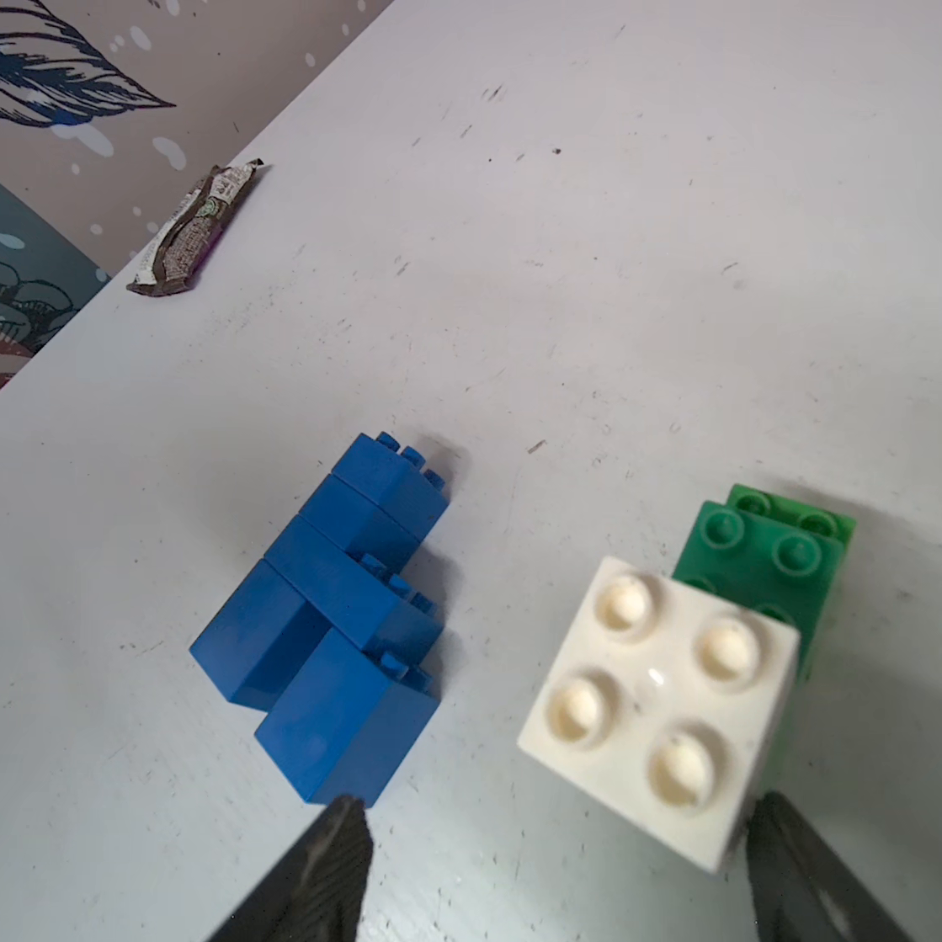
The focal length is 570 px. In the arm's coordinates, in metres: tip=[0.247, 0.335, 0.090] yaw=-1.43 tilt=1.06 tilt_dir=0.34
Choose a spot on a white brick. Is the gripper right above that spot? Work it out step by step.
White brick: pixel (662, 700)
Where the gripper would land: (653, 848)
Offset right in the picture: about 0.021 m
Offset up in the picture: about 0.013 m
Picture right, in the arm's axes = (cos(yaw), sin(yaw)) = (cos(-1.43), sin(-1.43)) = (0.140, -0.990)
Picture up, in the arm's axes = (-sin(yaw), cos(yaw)) = (0.990, 0.140)
Move = offset right * picture right + offset up * picture up = 0.021 * (0.140, -0.990) + 0.013 * (0.990, 0.140) = (0.016, -0.019) m
New position = tip + move = (0.247, 0.335) + (0.016, -0.019) = (0.263, 0.316) m
Distance to move = sqrt(0.016^2 + (-0.019)^2) = 0.025 m
Lined up (within 0.02 m)? 0.025 >= 0.02, so no
